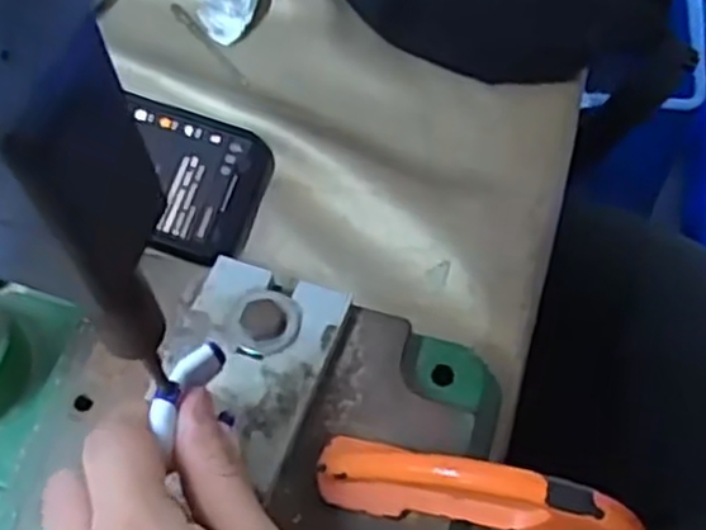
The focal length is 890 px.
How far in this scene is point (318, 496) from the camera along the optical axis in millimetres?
337

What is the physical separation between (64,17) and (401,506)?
0.793ft

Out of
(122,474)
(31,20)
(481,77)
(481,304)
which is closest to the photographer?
(31,20)

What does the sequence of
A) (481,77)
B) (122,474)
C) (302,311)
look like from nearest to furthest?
(122,474) < (302,311) < (481,77)

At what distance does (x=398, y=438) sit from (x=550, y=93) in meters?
0.223

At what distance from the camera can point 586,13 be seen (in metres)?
0.467

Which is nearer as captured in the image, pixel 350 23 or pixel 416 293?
pixel 416 293

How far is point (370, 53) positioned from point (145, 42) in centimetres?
13.1

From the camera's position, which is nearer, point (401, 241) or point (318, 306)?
point (318, 306)

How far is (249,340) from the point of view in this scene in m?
0.362

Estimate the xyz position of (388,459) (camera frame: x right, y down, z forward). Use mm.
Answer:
(12, 70, 317)

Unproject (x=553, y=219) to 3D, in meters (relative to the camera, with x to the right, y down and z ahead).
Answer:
(0.097, -0.022, 0.438)

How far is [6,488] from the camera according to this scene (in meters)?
0.351

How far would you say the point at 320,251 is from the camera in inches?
17.35

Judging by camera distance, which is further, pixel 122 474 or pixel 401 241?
pixel 401 241

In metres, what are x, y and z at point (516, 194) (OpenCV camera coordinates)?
(0.081, -0.035, 0.447)

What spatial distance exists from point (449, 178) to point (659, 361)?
20.0cm

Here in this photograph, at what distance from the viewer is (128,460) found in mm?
257

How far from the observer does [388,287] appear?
430 mm

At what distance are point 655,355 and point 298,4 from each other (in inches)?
11.94

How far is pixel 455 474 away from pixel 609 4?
0.911 feet

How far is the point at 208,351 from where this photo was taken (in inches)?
11.39

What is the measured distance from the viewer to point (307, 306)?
37.1 cm
